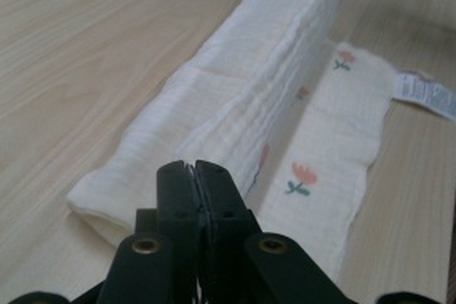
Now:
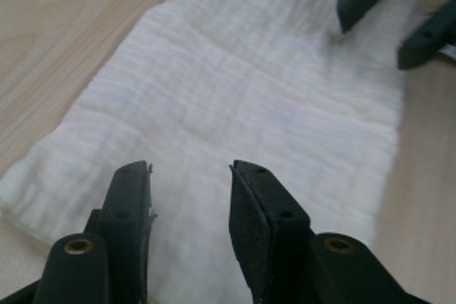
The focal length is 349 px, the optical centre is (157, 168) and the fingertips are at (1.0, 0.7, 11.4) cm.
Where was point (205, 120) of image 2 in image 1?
[222, 136]
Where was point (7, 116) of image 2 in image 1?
[81, 144]
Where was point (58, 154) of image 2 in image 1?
[117, 167]
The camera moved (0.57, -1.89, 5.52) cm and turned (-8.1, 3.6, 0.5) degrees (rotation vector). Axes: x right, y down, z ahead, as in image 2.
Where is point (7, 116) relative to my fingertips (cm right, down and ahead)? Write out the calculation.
In image 1: (81, 144)
Lens distortion: small
Corrected for the turn = (81, 144) rotated by (8.1, -3.6, -0.5) degrees = (55, 94)
Parallax in x = 55 - 7 = 48 px
Pixels from centre = 55 - 157 = -102 px
Depth = (focal length * move right - pixels from centre * move ahead) / parallax = (349 * 0.57 - (-102) * 5.52) / 48 = (198.93 - (-563.04)) / 48 = 761.97 / 48 = 15.9 cm
Right of the camera = (x - centre x) * depth / focal length = (7 - 157) * 15.9 / 349 = -6.8 cm
Down from the camera = (y - centre y) * depth / focal length = (116 - 168) * 15.9 / 349 = -2.4 cm
From the fingertips = (right, down, depth) - fingertips = (-6.8, -2.4, 15.9) - (1.0, 0.7, 11.4) = (-7.8, -3.1, 4.5) cm
Between the fingers? no
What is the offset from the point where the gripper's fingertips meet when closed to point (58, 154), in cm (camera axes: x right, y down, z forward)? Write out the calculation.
In image 1: (117, 167)
Lens distortion: small
Corrected for the turn = (117, 167) rotated by (8.1, -3.6, -0.5) degrees = (94, 118)
Parallax in x = 94 - 58 = 36 px
Pixels from centre = 94 - 157 = -63 px
Depth = (focal length * move right - pixels from centre * move ahead) / parallax = (349 * 0.57 - (-63) * 5.52) / 36 = (198.93 - (-347.76)) / 36 = 546.69 / 36 = 15.2 cm
Right of the camera = (x - centre x) * depth / focal length = (58 - 157) * 15.2 / 349 = -4.3 cm
Down from the camera = (y - centre y) * depth / focal length = (154 - 168) * 15.2 / 349 = -0.6 cm
From the fingertips = (right, down, depth) - fingertips = (-4.3, -0.6, 15.2) - (1.0, 0.7, 11.4) = (-5.3, -1.3, 3.8) cm
Between the fingers? no
